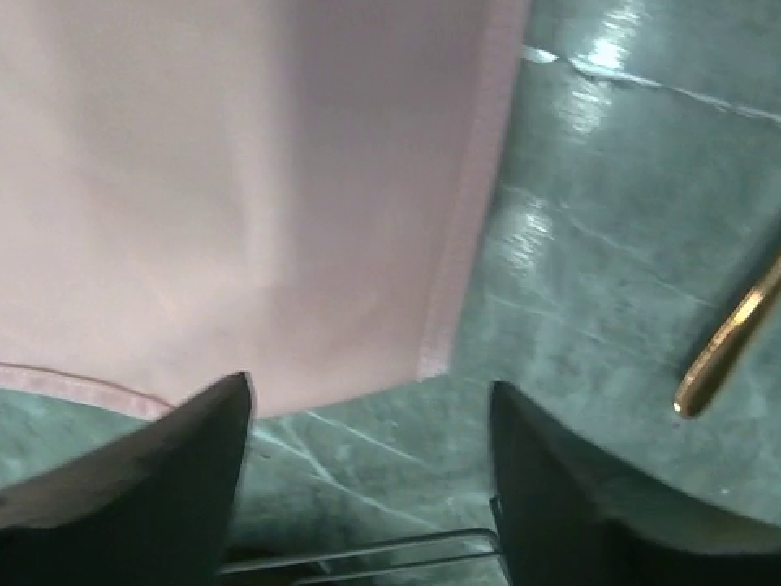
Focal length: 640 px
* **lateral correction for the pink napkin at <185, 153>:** left
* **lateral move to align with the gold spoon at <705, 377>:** 3.8 inches to the right
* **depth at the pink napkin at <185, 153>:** 6.4 inches
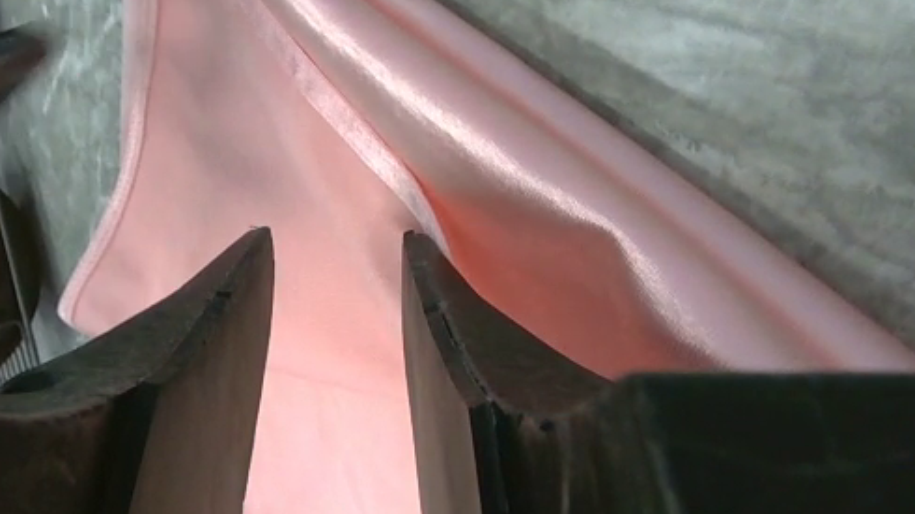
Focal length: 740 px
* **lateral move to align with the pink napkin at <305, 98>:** 0.4 inches to the left
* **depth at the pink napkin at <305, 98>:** 7.3 inches
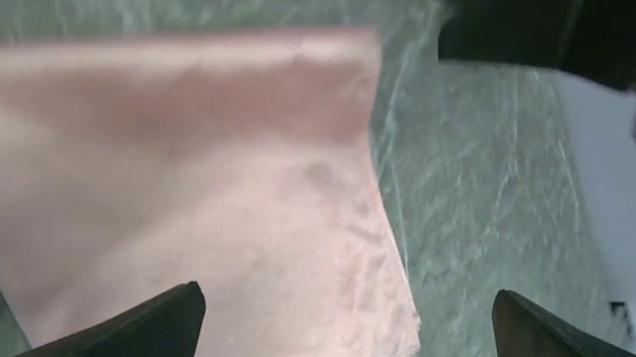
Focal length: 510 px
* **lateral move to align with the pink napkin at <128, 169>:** 4.4 inches to the left
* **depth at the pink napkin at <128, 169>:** 9.8 inches
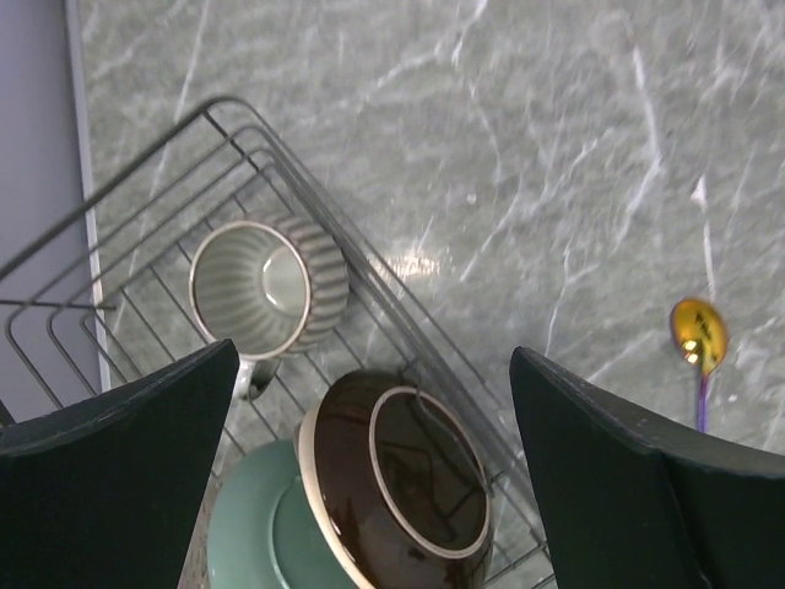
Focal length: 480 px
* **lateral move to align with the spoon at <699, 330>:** 9.5 inches to the right
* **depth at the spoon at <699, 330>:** 14.3 inches
